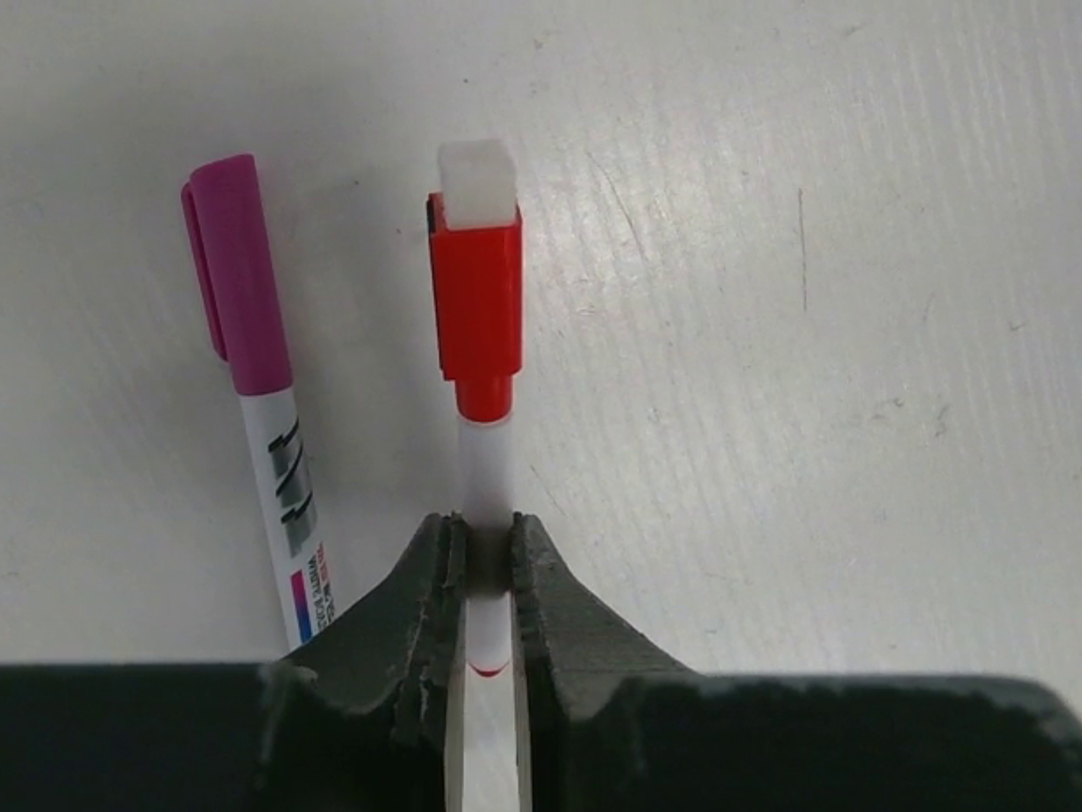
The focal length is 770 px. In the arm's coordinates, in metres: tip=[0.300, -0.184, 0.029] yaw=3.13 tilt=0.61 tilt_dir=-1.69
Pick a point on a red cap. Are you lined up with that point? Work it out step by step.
Red cap: pixel (471, 253)
Where the gripper would land if it went straight down: (490, 503)
Gap right in the picture ≈ -0.005 m
Gap up in the picture ≈ 0.053 m
Picture right, in the arm's axes = (cos(yaw), sin(yaw)) = (cos(3.13), sin(3.13)) = (-1.000, 0.012)
Picture up, in the arm's axes = (-sin(yaw), cos(yaw)) = (-0.012, -1.000)
Move = gap right × picture right + gap up × picture up = -0.005 × (-1.000, 0.012) + 0.053 × (-0.012, -1.000) = (0.004, -0.053) m
Target = tip + move = (0.300, -0.184) + (0.004, -0.053) = (0.304, -0.237) m
Distance to move = √(0.004² + (-0.053)²) = 0.053 m
Lined up (within 0.02 m)? 0.053 ≥ 0.02, so no
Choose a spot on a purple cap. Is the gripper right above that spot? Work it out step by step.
Purple cap: pixel (218, 194)
Where the gripper would land if it went straight down: (490, 503)
Gap right in the picture ≈ -0.047 m
Gap up in the picture ≈ 0.061 m
Picture right, in the arm's axes = (cos(yaw), sin(yaw)) = (cos(3.13), sin(3.13)) = (-1.000, 0.012)
Picture up, in the arm's axes = (-sin(yaw), cos(yaw)) = (-0.012, -1.000)
Move = gap right × picture right + gap up × picture up = -0.047 × (-1.000, 0.012) + 0.061 × (-0.012, -1.000) = (0.046, -0.062) m
Target = tip + move = (0.300, -0.184) + (0.046, -0.062) = (0.346, -0.246) m
Distance to move = √(0.046² + (-0.062)²) = 0.077 m
Lined up (within 0.02 m)? 0.077 ≥ 0.02, so no
